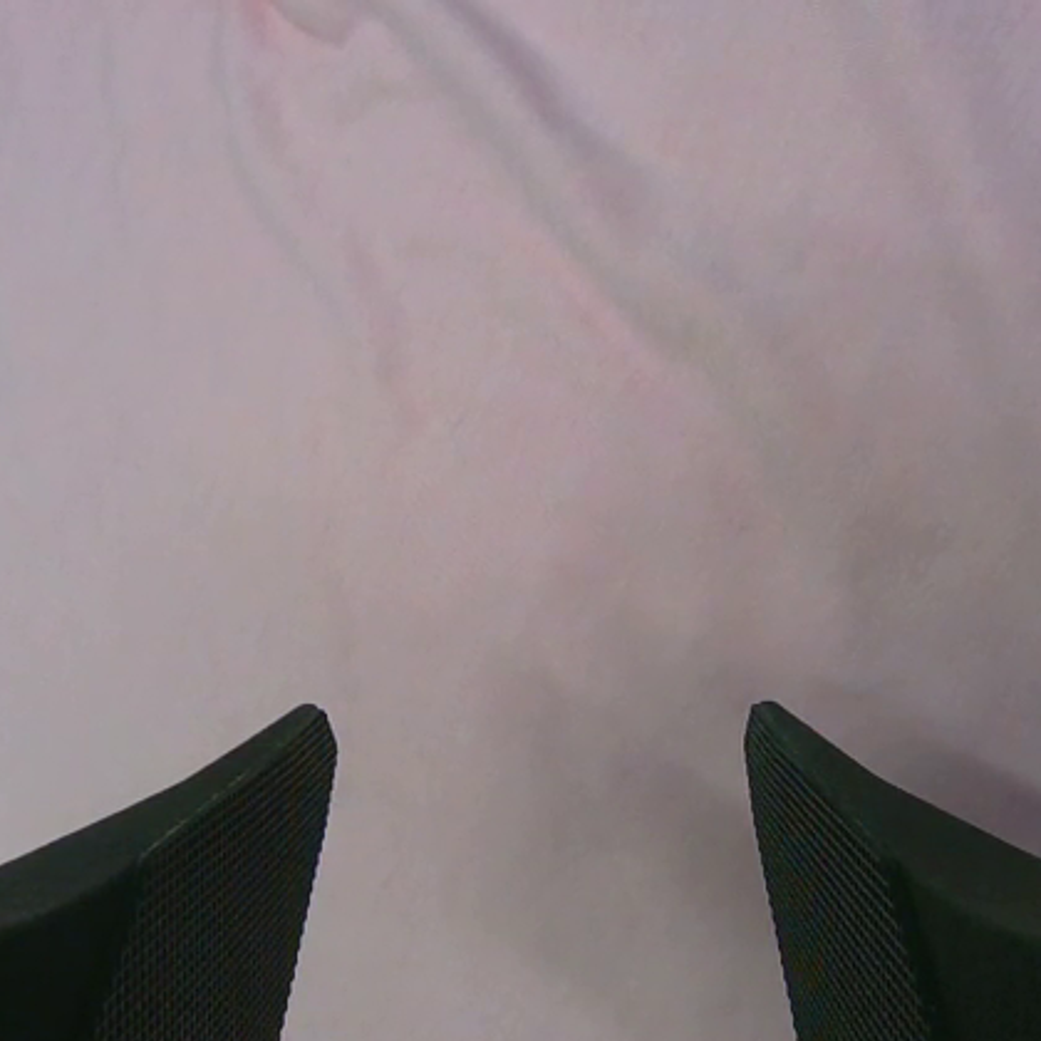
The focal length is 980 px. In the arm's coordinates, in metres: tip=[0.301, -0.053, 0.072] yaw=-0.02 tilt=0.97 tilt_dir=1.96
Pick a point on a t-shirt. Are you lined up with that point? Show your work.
T-shirt: at (529, 385)
Spot straight below the gripper: (686, 692)
Offset right in the picture: about -0.036 m
Offset up in the picture: about 0.065 m
Picture right, in the arm's axes = (cos(yaw), sin(yaw)) = (cos(-0.02), sin(-0.02)) = (1.000, -0.020)
Picture up, in the arm's axes = (-sin(yaw), cos(yaw)) = (0.020, 1.000)
Move = offset right * picture right + offset up * picture up = -0.036 * (1.000, -0.020) + 0.065 * (0.020, 1.000) = (-0.035, 0.066) m
Target = tip + move = (0.301, -0.053) + (-0.035, 0.066) = (0.266, 0.013) m
Length of the move = sqrt((-0.035)^2 + 0.066^2) = 0.075 m
Lined up (within 0.02 m)? 0.075 >= 0.02, so no
